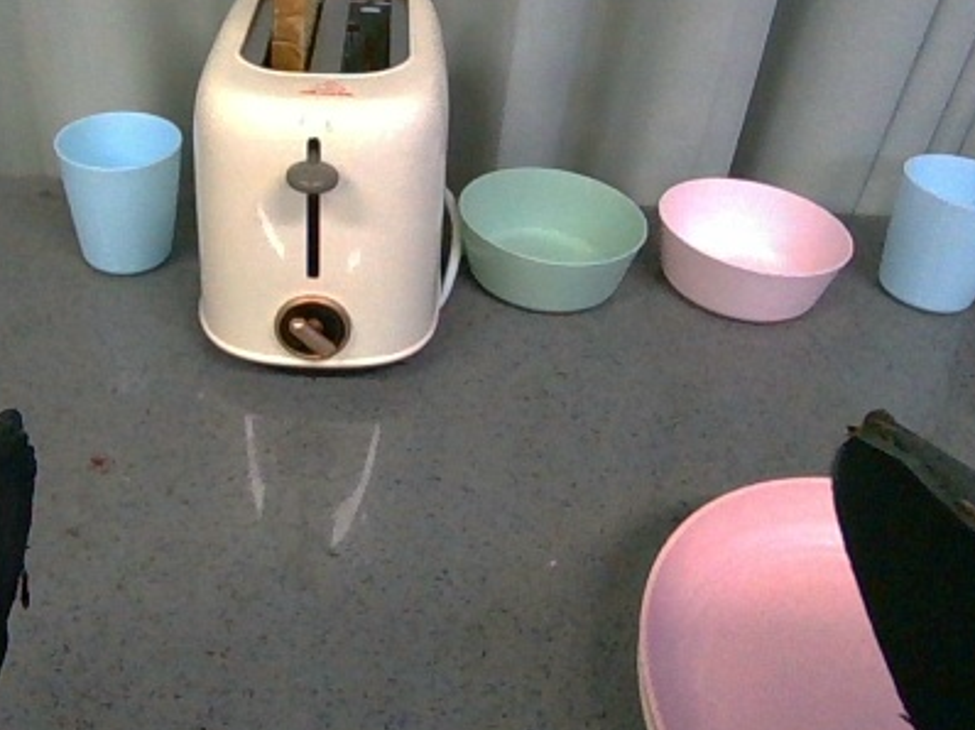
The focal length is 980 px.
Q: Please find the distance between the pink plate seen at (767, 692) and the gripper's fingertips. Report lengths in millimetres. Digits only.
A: 358
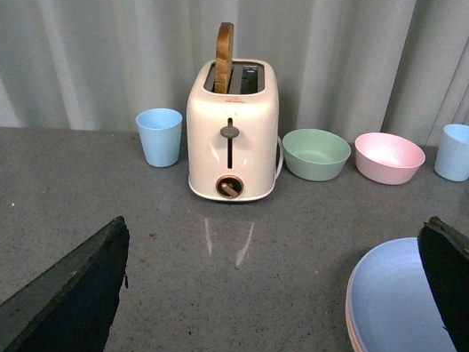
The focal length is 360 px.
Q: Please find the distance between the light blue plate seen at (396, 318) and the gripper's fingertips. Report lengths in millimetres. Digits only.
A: 359
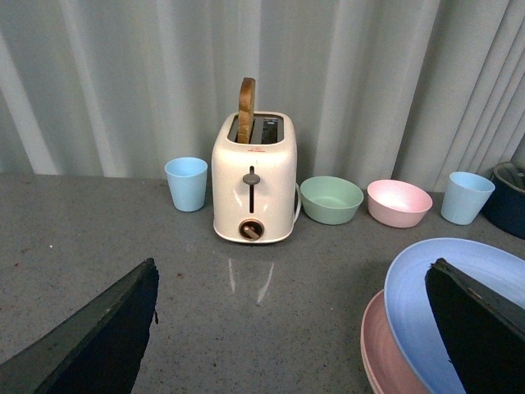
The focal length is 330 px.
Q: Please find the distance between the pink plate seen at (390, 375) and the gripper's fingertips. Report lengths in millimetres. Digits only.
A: 333
